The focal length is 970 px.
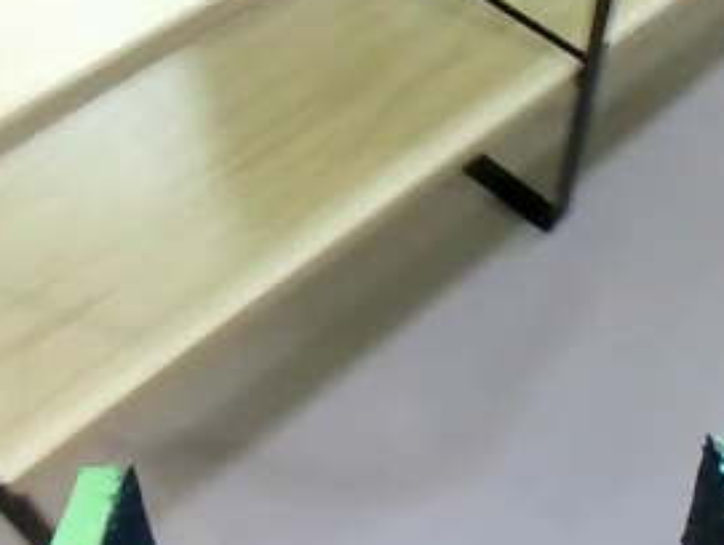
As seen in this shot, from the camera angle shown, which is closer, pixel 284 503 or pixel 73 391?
pixel 73 391

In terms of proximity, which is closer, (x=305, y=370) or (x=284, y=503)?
(x=284, y=503)

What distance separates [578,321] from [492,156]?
15.8cm

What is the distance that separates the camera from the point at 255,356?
63.4cm

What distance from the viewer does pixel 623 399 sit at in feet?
1.992

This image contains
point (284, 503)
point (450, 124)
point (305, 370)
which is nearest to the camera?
point (450, 124)

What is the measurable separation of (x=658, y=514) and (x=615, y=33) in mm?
299

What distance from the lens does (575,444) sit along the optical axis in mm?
591

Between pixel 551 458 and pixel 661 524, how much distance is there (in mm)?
80

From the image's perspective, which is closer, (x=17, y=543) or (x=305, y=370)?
(x=17, y=543)

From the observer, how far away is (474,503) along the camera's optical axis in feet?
1.871

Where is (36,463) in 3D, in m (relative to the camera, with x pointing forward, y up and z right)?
(0.418, -0.087, -0.148)

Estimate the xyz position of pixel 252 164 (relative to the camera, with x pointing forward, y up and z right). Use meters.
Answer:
(0.516, 0.058, -0.059)

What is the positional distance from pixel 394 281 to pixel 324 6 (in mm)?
194

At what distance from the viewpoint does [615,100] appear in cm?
76.0

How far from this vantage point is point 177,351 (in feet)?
1.477

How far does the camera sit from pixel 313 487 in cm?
57.9

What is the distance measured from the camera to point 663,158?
72.5 centimetres

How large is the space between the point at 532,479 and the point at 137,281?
269 millimetres

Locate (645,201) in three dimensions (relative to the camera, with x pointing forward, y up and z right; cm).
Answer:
(70.0, 5.2, 21.1)

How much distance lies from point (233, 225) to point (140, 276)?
0.179ft

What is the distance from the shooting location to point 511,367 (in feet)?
2.050

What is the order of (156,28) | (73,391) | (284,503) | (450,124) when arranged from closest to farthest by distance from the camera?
(156,28) → (73,391) → (450,124) → (284,503)
